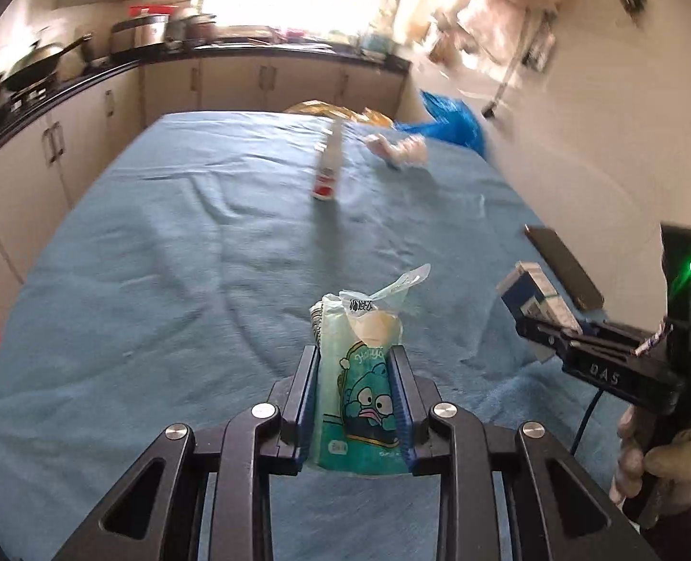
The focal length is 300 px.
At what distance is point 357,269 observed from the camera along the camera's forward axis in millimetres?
257

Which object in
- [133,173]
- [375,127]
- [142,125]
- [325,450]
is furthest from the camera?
[142,125]

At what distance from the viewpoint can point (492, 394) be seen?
0.193 metres

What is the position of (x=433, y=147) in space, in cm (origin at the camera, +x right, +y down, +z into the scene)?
(18.2, -27.9, 55.0)

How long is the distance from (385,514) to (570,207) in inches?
25.18

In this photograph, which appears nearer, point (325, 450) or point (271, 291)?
point (325, 450)

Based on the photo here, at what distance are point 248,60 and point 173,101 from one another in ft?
1.504

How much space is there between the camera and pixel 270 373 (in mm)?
176

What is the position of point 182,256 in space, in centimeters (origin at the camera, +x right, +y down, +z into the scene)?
(-13.9, -2.0, 22.3)

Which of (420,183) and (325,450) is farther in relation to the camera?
(420,183)

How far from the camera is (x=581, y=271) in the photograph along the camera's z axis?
343 mm

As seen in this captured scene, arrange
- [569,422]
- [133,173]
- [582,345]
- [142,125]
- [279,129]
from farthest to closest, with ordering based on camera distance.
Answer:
1. [142,125]
2. [279,129]
3. [133,173]
4. [569,422]
5. [582,345]

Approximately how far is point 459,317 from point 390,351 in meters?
0.152

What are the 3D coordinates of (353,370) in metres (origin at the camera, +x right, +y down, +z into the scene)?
(0.003, 0.035, 0.111)

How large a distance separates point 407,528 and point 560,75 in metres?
0.837

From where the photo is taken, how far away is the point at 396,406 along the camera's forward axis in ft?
0.293

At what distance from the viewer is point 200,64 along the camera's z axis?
105.2cm

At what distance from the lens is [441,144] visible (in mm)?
576

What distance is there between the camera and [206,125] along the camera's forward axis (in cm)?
42.1

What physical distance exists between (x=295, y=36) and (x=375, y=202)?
1807 mm

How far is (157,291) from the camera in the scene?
0.194 meters

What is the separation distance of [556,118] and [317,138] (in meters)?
0.551
